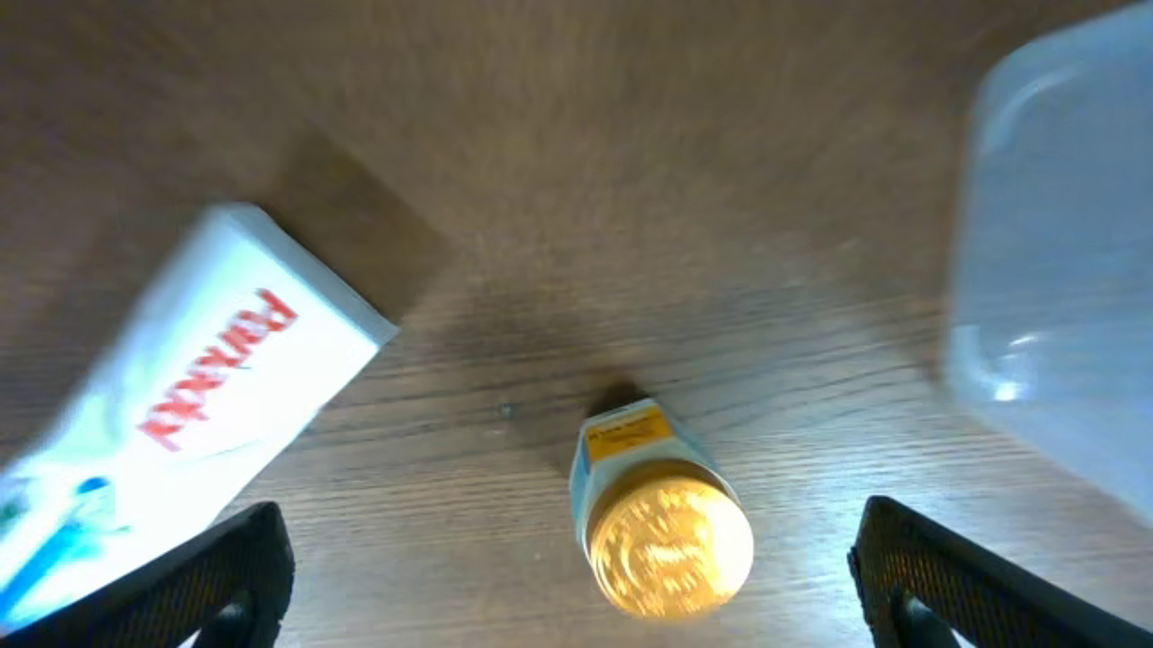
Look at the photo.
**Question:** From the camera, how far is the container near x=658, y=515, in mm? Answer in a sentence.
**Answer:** The distance from the camera to the container near x=658, y=515 is 136 mm.

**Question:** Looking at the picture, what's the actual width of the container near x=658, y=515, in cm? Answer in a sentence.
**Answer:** The width of the container near x=658, y=515 is 3.7 cm.

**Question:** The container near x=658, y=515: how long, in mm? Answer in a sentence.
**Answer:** End to end, the container near x=658, y=515 spans about 60 mm.

